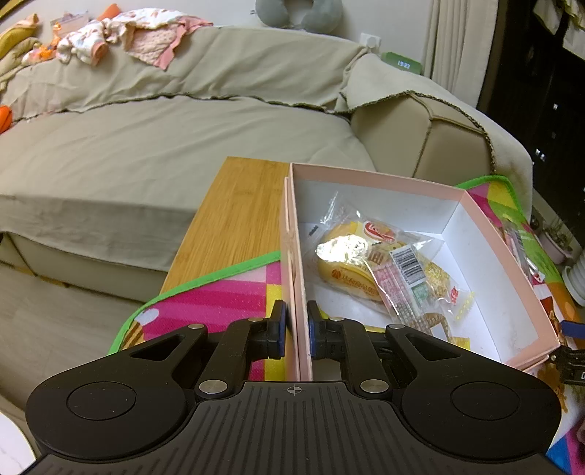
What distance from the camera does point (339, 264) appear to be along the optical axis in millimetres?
201

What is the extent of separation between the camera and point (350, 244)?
0.203 metres

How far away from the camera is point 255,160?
15.14 inches

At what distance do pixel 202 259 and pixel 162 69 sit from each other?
0.904m

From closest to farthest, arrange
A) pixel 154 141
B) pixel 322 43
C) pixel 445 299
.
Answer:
pixel 445 299, pixel 154 141, pixel 322 43

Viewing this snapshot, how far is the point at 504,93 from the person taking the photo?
0.553m

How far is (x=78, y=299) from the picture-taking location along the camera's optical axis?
25.18 inches

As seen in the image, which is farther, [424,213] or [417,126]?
[417,126]

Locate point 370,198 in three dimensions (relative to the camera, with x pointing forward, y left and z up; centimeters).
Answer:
(25.2, -7.2, 4.0)

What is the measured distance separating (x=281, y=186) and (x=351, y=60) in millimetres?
719

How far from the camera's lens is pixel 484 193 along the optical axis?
39.6 cm

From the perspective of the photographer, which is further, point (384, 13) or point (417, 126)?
point (384, 13)

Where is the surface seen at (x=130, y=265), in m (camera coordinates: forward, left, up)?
(0.519, 0.355, -0.053)

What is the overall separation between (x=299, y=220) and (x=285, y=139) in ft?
1.341

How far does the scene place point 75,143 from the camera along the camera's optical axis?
51.3 centimetres

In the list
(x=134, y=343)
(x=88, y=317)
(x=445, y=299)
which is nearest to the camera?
(x=134, y=343)

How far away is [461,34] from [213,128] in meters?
0.778

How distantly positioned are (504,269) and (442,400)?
0.197m

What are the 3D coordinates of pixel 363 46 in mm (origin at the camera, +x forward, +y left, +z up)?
(743, -239, 665)

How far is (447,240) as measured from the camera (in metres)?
0.275

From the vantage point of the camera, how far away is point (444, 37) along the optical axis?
57.9 cm

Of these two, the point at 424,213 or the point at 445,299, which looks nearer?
the point at 445,299

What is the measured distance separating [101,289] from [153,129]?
45.2cm
